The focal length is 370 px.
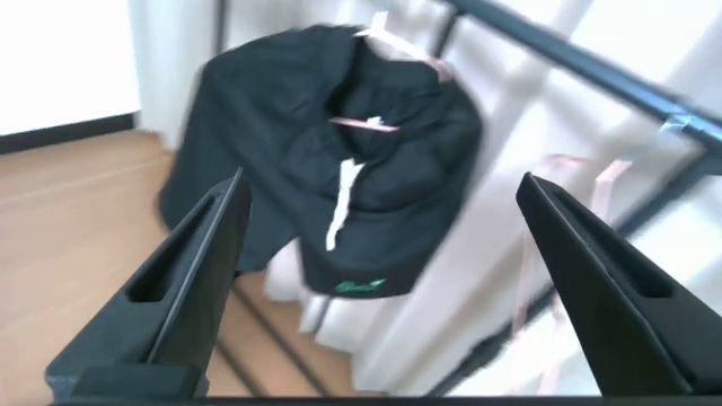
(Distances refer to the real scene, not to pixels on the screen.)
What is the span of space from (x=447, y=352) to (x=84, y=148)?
1773 mm

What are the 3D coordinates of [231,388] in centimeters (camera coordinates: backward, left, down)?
(-113.4, 39.2, 57.8)

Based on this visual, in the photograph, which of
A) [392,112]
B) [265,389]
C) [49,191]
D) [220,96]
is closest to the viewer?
[220,96]

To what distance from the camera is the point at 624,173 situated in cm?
47.6

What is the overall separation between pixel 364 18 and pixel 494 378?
825 mm

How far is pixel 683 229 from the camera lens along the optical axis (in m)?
0.452

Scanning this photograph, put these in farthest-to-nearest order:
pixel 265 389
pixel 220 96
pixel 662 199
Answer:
pixel 265 389
pixel 220 96
pixel 662 199

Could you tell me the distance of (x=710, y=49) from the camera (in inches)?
15.19

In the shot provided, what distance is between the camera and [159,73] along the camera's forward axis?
4.914 feet

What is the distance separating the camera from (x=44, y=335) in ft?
3.569

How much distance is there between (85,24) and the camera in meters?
1.410

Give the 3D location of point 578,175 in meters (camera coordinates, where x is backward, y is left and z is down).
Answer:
(-0.531, -0.327, -0.043)

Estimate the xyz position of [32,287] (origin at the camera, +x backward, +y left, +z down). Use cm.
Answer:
(-117.2, 105.9, 27.0)

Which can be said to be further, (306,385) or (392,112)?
(306,385)

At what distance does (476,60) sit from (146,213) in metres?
1.441

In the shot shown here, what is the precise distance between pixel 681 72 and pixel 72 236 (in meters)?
1.725

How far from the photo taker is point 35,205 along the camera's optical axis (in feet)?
4.524

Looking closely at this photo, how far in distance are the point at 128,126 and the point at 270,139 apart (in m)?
1.662

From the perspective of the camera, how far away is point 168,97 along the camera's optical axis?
5.032 feet

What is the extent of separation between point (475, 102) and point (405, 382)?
0.885m

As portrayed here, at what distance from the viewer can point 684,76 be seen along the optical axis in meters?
0.408

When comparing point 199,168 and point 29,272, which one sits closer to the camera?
point 199,168

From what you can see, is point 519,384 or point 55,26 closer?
point 519,384
